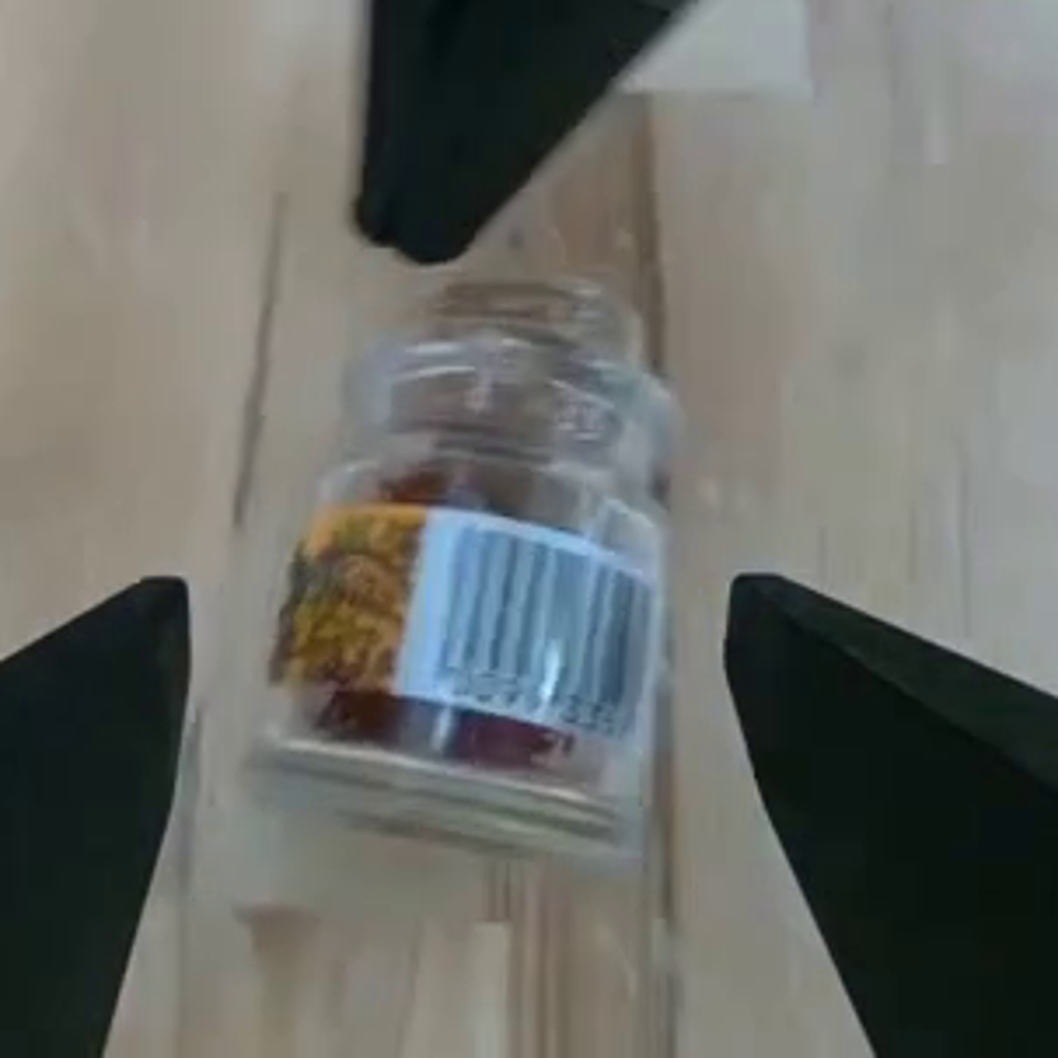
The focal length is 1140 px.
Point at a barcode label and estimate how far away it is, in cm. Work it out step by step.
Location: (529, 651)
Endpoints: (511, 718), (552, 530)
Apparent size = sqrt((552 - 511)^2 + (718 - 530)^2) = 192 px
True size: about 1.8 cm
Distance from the camera = focal length * true size / apparent size = 1140 * 1.8 / 192 = 10.7 cm
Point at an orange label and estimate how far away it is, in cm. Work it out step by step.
Location: (350, 574)
Endpoints: (330, 684), (364, 509)
Apparent size = sqrt((364 - 330)^2 + (684 - 509)^2) = 178 px
True size: about 1.7 cm
Distance from the camera = focal length * true size / apparent size = 1140 * 1.7 / 178 = 10.9 cm
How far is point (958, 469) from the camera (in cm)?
14.8
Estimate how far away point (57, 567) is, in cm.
15.3
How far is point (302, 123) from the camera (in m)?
0.180
